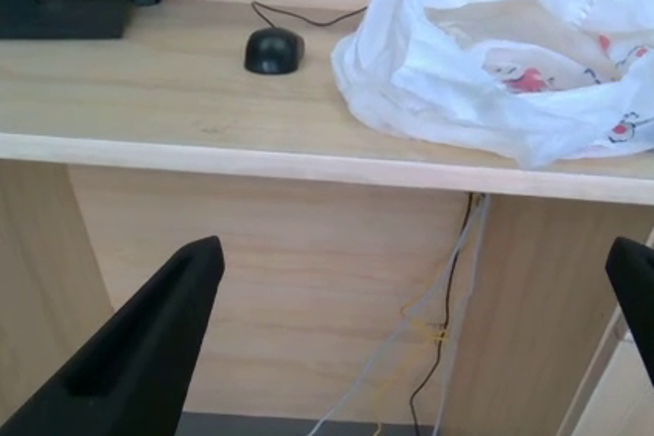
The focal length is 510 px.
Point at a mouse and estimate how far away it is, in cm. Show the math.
Position in the image: (275, 48)
Endpoints: (246, 51), (303, 51)
Apparent size = 303 - 246 = 57 px
Actual size ≈ 5.4 cm
Depth = focal length × actual size / apparent size = 510 × 5.4 / 57 = 48.3 cm
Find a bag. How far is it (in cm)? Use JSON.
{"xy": [531, 73], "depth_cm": 49.0}
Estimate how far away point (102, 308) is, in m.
1.021
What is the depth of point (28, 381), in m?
0.832
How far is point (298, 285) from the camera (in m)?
1.003
